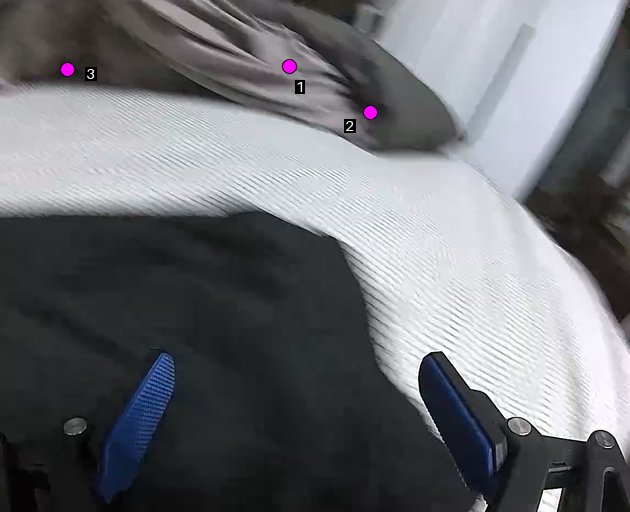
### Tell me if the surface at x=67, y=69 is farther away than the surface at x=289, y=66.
no

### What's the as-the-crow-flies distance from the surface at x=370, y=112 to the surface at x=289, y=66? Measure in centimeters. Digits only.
19.8

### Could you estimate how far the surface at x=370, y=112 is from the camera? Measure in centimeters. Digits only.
66.2

